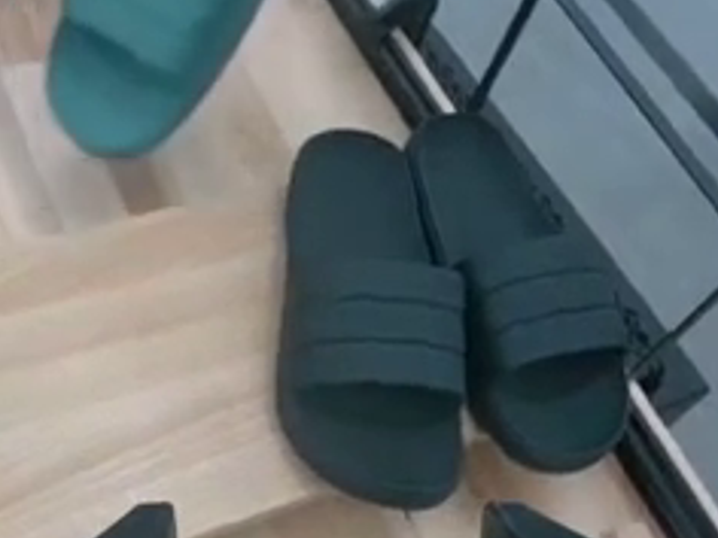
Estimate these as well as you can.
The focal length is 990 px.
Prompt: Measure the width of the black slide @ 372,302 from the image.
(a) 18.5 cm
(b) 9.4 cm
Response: (b)

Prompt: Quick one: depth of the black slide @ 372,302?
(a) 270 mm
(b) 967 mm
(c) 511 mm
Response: (c)

